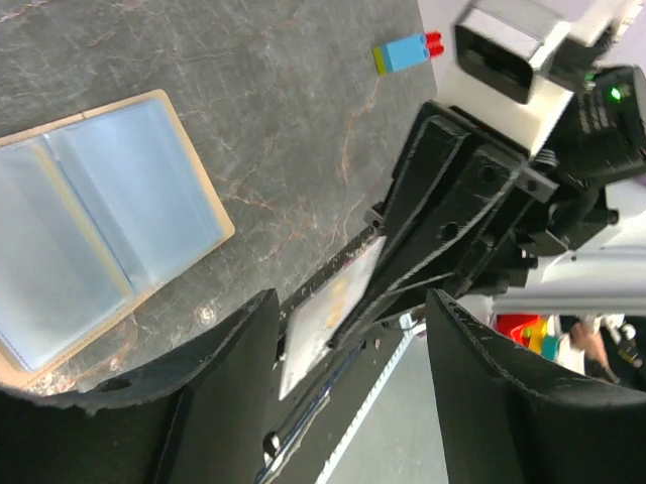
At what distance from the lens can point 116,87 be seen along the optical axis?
260mm

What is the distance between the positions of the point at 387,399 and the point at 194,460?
442mm

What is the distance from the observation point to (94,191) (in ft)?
0.783

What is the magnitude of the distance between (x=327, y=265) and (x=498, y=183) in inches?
9.17

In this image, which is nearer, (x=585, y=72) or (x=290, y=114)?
(x=585, y=72)

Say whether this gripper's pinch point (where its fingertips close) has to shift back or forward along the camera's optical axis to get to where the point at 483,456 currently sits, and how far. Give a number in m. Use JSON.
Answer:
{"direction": "back", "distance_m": 0.076}

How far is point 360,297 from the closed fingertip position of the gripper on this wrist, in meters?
0.067

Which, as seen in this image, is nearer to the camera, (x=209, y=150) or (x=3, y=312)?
(x=3, y=312)

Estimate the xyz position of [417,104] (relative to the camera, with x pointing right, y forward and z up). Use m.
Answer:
(0.136, 0.617, 0.197)

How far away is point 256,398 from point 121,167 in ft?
0.627

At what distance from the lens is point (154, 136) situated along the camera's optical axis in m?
0.270

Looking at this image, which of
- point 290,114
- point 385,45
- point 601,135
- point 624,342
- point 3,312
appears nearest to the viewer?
point 3,312

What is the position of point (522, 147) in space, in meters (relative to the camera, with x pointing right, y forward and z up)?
(0.099, 0.209, 0.047)

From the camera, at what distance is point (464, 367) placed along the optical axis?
0.285 feet

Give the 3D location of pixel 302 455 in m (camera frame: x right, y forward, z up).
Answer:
(-0.016, 0.357, -0.174)

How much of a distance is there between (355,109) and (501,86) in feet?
0.961

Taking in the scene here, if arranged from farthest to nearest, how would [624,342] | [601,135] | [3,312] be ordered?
1. [624,342]
2. [601,135]
3. [3,312]

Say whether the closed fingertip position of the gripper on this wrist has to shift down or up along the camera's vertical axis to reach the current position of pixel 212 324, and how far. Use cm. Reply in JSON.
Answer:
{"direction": "down", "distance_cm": 3.7}

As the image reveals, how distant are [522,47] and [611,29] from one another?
0.037 meters

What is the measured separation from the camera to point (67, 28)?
241 millimetres

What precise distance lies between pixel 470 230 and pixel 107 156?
7.86 inches

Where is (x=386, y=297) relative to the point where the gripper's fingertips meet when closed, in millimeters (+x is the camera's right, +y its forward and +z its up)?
(23, 76, -10)

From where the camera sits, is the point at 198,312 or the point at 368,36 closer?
the point at 198,312

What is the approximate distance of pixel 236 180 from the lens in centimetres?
32.8

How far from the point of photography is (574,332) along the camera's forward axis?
128.1cm

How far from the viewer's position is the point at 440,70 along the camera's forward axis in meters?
0.688

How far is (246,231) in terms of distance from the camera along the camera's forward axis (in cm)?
33.3
